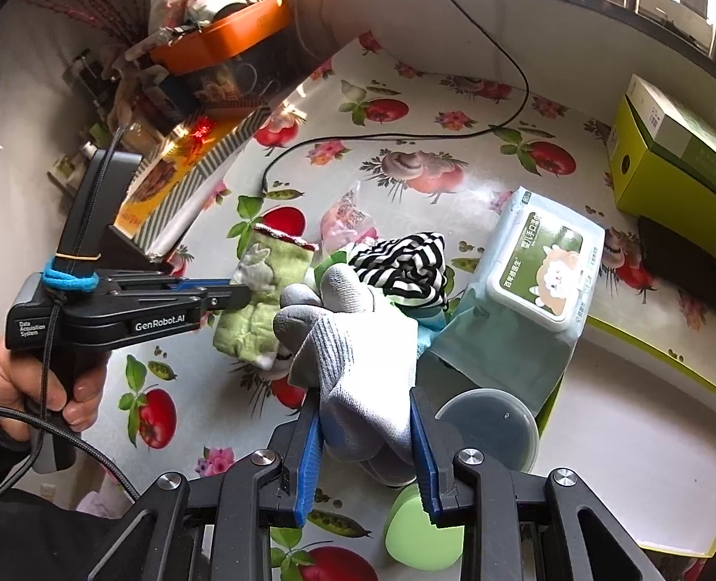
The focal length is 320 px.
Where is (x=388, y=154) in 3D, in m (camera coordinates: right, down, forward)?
(0.037, -0.171, 0.370)

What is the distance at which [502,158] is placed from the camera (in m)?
0.335

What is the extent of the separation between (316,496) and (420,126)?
17.63 inches

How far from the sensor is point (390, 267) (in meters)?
0.223

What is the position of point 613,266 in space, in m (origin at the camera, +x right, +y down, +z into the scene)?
(0.260, -0.031, 0.244)

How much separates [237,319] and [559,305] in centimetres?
23.6

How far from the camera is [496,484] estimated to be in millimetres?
60

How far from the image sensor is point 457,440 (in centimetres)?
8.5

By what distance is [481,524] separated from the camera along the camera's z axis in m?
0.048

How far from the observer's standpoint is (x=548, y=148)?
1.095ft

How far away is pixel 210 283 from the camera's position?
22.4 centimetres

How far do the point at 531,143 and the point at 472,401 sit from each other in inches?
13.96

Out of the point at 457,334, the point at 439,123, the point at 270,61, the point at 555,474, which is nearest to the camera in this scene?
the point at 555,474

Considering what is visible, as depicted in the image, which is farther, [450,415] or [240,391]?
[240,391]

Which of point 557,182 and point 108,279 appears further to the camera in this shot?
point 557,182

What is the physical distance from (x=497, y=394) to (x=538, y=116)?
43.2 cm

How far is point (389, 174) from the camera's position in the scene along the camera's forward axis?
351 millimetres

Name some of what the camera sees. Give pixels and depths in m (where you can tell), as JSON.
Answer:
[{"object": "lidded round container", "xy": [487, 429], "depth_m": 0.163}, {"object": "green cup", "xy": [420, 536], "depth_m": 0.138}, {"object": "grey-white work glove", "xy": [359, 347], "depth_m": 0.103}, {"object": "shallow yellow-rimmed tray", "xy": [646, 429]}]
